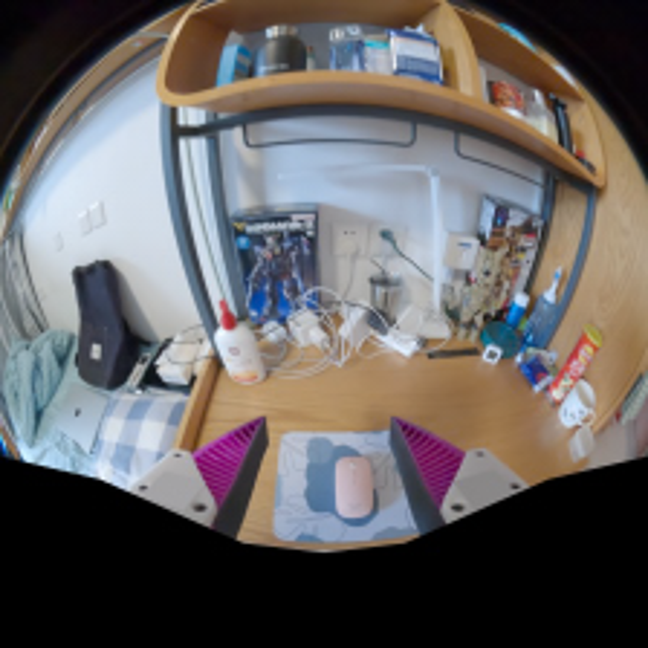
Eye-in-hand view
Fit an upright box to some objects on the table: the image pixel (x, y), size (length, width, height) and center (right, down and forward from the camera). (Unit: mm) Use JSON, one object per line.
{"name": "white bottle", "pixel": [235, 342], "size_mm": [75, 43, 168], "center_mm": [-165, 67, 490]}

